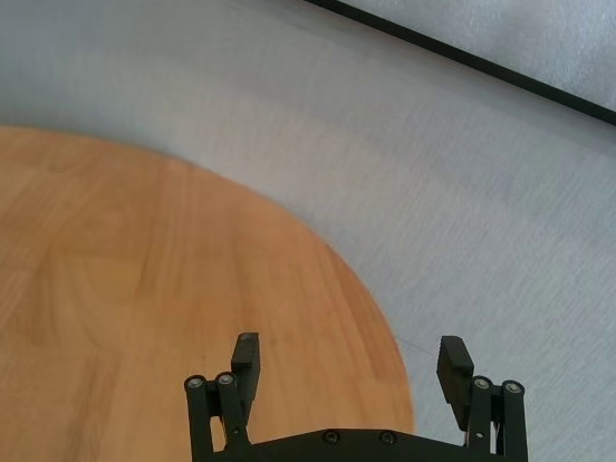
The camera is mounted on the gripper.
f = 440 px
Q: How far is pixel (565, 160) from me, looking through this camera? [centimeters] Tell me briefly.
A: Pixel (565, 160) has a depth from the camera of 46 cm.
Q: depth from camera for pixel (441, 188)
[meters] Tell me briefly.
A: Measured from the camera, pixel (441, 188) is 0.51 m away.
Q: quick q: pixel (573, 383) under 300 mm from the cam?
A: no
